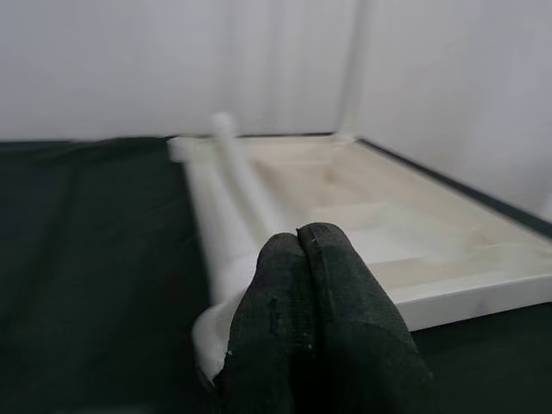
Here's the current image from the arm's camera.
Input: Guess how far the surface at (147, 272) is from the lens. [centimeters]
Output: Roughly 33.8 cm.
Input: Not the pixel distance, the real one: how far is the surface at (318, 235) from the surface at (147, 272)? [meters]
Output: Roughly 0.297 m.
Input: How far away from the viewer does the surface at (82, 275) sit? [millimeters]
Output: Roughly 329 mm.
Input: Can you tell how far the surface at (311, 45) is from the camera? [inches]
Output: Roughly 30.0 in.
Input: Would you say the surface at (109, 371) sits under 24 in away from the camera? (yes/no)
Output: Yes.
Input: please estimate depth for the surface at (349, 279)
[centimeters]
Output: Roughly 6.7 cm.
